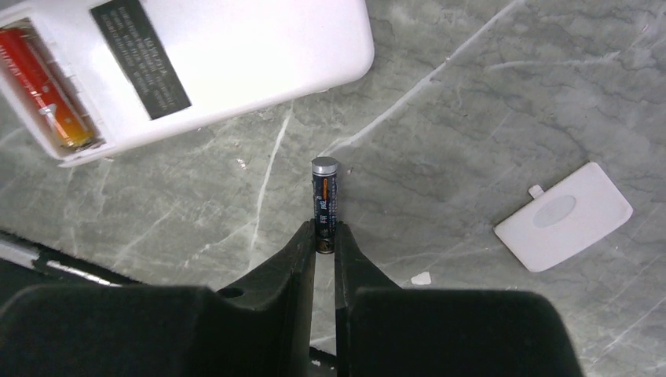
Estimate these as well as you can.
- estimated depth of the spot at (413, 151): 14.1 centimetres.
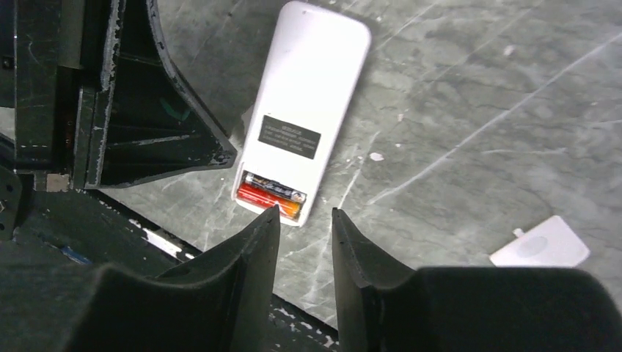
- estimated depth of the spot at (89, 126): 12.2 centimetres.
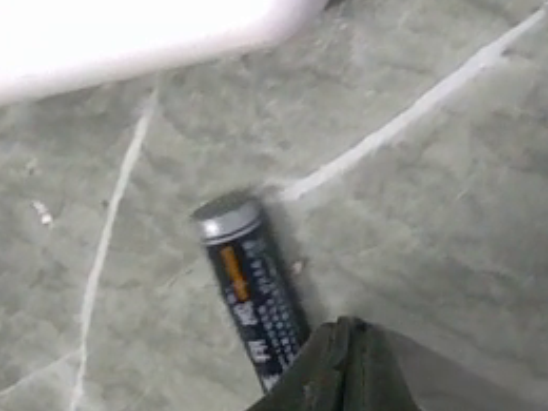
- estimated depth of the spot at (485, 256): 13.8 centimetres.
